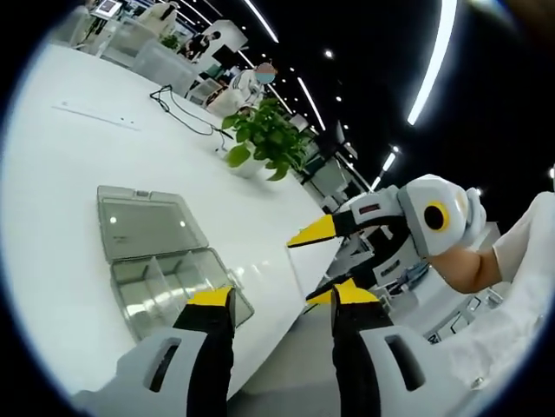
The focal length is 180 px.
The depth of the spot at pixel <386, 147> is 3813 mm.
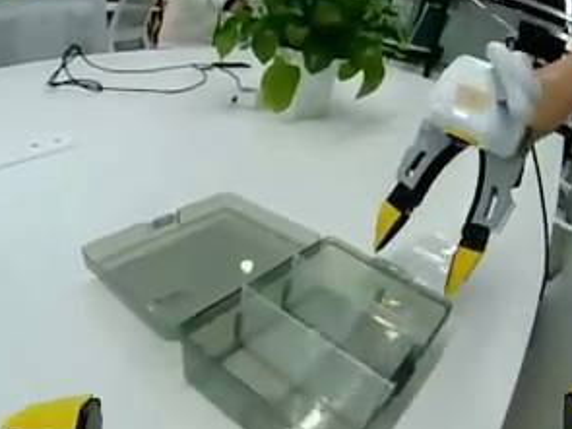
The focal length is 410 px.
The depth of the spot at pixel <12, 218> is 342 mm.
